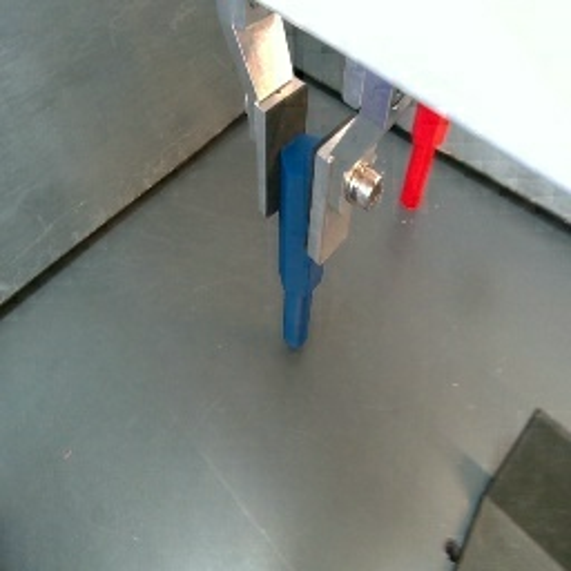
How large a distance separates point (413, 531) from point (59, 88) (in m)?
0.305

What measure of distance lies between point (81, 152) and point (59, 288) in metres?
0.076

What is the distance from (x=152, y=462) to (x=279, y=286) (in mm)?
113

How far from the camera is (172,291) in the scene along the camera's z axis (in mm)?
240

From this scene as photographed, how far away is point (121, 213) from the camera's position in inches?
10.93

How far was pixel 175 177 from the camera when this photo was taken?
297 mm

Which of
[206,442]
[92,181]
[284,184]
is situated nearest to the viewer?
[284,184]

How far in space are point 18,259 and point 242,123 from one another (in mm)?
199

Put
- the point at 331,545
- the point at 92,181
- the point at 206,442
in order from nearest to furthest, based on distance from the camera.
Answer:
1. the point at 331,545
2. the point at 206,442
3. the point at 92,181

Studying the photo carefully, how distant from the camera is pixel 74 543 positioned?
170mm

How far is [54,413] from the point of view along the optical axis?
0.201 m

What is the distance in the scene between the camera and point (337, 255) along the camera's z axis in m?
0.252

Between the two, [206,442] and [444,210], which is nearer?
[206,442]

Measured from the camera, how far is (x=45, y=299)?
24.0 cm

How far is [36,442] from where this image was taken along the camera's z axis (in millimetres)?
193

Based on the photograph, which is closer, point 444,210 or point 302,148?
point 302,148

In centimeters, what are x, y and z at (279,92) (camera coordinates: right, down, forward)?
(0.0, -5.7, 13.6)

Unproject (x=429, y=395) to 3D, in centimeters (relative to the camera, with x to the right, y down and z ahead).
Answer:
(8.7, 4.7, 20.1)

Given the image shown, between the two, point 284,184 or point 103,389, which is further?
point 103,389

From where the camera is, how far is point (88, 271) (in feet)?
0.823

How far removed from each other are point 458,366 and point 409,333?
0.103 ft

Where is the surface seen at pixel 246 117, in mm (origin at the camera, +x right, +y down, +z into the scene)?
(-31, -123, 334)

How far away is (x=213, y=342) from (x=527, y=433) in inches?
6.68
